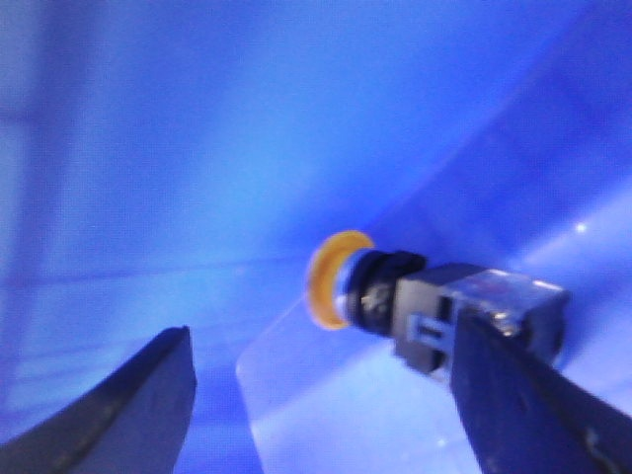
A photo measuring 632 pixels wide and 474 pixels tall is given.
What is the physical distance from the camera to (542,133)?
0.490ft

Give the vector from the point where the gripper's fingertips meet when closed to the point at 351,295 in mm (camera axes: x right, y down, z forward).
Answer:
(10, -7, 54)

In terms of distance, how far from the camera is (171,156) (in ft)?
0.404

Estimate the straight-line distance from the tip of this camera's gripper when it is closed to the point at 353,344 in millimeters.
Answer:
108

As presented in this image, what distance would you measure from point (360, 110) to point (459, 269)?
0.064 meters

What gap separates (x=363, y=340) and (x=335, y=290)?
0.169 feet

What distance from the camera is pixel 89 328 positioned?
0.192 metres

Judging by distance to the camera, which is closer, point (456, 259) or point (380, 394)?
point (456, 259)

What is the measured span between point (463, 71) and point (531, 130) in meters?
0.033

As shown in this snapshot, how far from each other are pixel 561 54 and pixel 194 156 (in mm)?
108

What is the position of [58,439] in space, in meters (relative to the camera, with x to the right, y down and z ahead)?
(-0.037, 0.031, 0.071)

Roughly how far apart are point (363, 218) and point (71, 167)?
0.112 m

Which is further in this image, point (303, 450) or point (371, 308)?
point (303, 450)

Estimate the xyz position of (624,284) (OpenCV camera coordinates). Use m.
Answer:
(0.085, 0.016, 0.135)

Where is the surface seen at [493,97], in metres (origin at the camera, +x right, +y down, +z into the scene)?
(0.056, -0.040, 0.153)

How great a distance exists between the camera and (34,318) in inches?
6.67

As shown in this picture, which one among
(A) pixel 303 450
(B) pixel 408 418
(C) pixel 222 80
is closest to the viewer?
(C) pixel 222 80

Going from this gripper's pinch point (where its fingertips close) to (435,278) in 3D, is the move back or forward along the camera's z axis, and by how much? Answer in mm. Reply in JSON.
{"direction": "forward", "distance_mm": 33}

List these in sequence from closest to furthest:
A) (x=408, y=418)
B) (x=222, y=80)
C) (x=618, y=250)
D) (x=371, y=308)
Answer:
(x=222, y=80)
(x=618, y=250)
(x=371, y=308)
(x=408, y=418)

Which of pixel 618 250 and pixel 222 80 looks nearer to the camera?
pixel 222 80

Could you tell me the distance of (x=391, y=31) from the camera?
11.4 centimetres

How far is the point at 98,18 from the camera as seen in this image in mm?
86

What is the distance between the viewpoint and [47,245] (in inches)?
5.39

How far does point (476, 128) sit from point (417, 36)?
0.055m

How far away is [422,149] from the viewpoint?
16.5cm

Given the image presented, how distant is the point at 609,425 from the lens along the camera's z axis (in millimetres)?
71

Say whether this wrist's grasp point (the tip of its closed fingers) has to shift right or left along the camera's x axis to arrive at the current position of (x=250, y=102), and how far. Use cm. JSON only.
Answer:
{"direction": "left", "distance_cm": 1.8}
